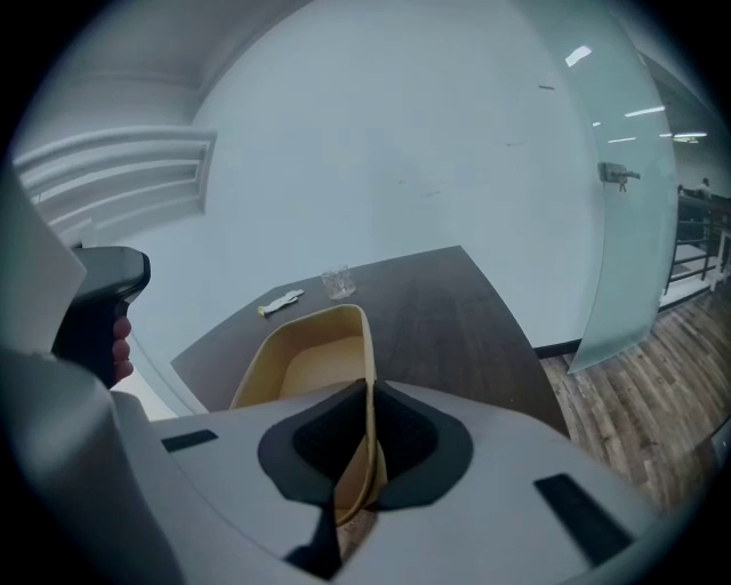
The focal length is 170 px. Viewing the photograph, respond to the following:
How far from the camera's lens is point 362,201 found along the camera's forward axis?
2.561 ft

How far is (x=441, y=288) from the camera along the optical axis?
425 mm

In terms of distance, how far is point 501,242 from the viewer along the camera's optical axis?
66.9cm

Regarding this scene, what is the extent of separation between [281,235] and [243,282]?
2.234 ft

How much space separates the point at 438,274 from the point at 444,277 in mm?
33

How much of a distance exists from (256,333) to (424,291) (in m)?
0.578

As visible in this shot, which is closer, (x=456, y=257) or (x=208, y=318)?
(x=456, y=257)

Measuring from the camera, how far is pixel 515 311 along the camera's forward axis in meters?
0.786

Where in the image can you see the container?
(300, 369)

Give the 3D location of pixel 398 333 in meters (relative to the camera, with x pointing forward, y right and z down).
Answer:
(0.325, 0.058, 0.071)

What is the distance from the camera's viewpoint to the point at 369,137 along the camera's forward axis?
2.067 ft

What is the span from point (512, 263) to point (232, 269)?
6.555 feet

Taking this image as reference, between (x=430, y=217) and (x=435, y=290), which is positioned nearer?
(x=435, y=290)

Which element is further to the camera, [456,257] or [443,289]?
[456,257]

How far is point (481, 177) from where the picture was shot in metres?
0.579

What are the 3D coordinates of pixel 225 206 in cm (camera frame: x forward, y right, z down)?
(103.7, -109.2, -69.2)

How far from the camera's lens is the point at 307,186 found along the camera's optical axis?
818mm

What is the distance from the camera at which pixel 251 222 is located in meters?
1.028
